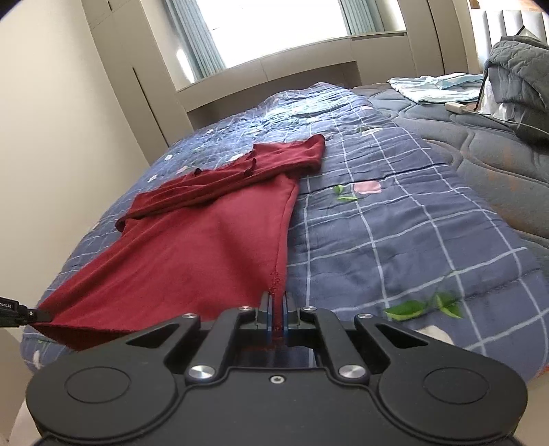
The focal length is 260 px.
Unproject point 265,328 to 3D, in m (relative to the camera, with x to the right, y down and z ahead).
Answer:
(-0.005, 0.035, 0.094)

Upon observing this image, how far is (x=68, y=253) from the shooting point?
116.1 centimetres

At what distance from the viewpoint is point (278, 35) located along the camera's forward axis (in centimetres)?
179.1

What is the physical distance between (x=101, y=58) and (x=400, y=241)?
8.504 ft

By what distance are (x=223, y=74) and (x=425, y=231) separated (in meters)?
1.955

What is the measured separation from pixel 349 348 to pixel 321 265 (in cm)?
18.8

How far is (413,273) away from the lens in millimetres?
205

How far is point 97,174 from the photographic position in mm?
1482

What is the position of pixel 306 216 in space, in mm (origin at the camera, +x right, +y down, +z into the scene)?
(36, -25, 331)

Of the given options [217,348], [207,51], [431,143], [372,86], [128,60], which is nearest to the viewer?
[217,348]

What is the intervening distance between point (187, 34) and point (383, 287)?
2.609m

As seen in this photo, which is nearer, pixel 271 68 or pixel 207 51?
pixel 271 68

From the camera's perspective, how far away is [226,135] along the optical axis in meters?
1.006

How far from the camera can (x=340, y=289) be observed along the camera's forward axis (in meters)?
0.224

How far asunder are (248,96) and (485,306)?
2.151 metres

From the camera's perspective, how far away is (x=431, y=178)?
31.7cm

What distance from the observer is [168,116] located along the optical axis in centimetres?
182.9

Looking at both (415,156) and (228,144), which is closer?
(415,156)

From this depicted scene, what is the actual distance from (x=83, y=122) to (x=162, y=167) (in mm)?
1191

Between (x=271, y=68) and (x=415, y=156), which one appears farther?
(x=271, y=68)

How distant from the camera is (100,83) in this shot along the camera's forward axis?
1.470m

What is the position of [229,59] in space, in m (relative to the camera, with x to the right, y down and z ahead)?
(-0.461, -1.634, 1.935)

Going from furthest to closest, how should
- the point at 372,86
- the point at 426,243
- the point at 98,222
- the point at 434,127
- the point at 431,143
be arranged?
the point at 372,86, the point at 98,222, the point at 434,127, the point at 431,143, the point at 426,243
